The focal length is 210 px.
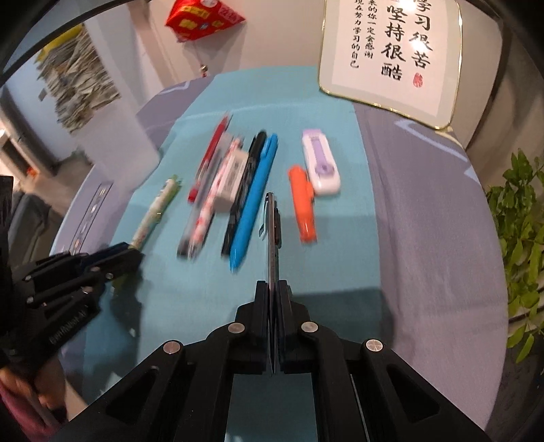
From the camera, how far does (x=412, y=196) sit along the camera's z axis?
0.150 metres

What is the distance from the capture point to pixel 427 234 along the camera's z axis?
13.3 cm

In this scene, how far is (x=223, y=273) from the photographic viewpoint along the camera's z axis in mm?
145

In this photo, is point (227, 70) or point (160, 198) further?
point (227, 70)

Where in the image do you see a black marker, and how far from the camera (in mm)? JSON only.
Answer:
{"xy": [243, 183], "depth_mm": 172}

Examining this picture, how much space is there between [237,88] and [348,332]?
364 mm

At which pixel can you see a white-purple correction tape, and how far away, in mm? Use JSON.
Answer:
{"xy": [321, 163], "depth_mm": 158}

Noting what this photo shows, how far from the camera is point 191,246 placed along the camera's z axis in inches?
6.06

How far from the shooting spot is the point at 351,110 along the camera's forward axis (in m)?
0.215

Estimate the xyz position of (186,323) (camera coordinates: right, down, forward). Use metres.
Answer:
(-0.060, 0.064, 0.130)

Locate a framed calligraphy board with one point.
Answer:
(394, 51)

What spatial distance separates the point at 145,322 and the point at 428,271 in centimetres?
21.9

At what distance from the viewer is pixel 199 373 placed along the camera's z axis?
2.01 inches

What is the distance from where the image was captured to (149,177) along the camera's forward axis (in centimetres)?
21.2

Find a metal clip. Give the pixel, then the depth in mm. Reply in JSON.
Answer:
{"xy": [271, 231], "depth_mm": 142}

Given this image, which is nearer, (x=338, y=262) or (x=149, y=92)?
(x=338, y=262)

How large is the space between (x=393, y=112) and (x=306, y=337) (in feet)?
0.919

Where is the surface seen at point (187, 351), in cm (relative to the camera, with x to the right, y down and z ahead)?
(-3.1, 4.4, 6.5)

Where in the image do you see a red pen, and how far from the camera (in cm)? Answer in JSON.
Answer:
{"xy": [211, 153], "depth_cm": 20.4}

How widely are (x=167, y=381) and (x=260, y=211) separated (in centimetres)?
13.6

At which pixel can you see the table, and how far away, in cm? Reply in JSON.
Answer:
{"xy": [424, 211], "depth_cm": 14.2}

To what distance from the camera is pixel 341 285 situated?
12.8cm

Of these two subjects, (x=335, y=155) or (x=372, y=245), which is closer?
(x=372, y=245)
